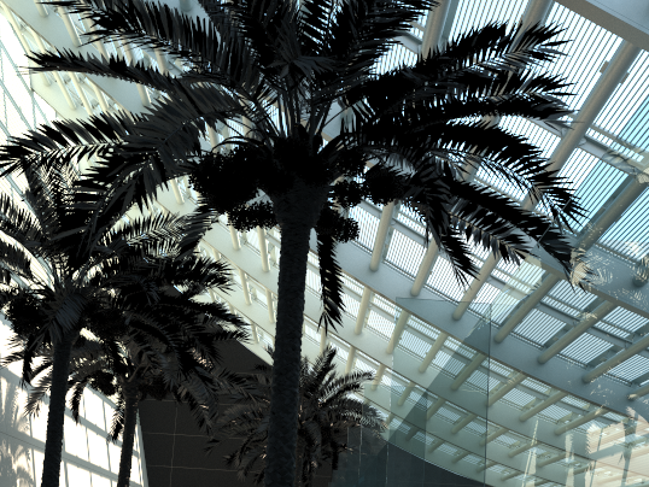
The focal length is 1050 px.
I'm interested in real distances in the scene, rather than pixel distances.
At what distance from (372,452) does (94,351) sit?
11.9 m

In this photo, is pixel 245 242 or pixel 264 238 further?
pixel 245 242

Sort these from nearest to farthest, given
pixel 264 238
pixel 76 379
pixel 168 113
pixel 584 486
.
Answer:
1. pixel 584 486
2. pixel 168 113
3. pixel 76 379
4. pixel 264 238

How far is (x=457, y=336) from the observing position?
216 inches

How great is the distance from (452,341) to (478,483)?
2.47ft

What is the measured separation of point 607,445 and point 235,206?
6.29m

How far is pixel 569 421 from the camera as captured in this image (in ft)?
11.9

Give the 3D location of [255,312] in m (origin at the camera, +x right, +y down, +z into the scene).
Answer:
(-2.19, 2.22, 33.29)

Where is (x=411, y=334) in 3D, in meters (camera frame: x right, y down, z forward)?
(0.46, 0.48, 5.49)

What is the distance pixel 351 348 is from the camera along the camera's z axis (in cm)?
2897

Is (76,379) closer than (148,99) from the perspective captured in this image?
Yes

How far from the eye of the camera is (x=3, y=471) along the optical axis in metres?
19.0

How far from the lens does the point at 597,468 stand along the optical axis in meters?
3.23

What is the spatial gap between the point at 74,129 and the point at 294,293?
2.42 metres

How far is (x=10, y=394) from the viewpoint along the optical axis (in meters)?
20.6

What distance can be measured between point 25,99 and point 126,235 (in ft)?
45.8

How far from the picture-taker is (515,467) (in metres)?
4.51

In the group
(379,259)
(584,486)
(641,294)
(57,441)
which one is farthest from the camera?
(379,259)

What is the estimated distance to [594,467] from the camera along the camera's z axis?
3276mm

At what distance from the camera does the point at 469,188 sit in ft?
30.0

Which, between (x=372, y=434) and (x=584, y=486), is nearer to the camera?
(x=584, y=486)

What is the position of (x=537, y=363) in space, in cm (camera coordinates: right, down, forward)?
(87, 49, 426)

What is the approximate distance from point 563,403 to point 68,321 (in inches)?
398
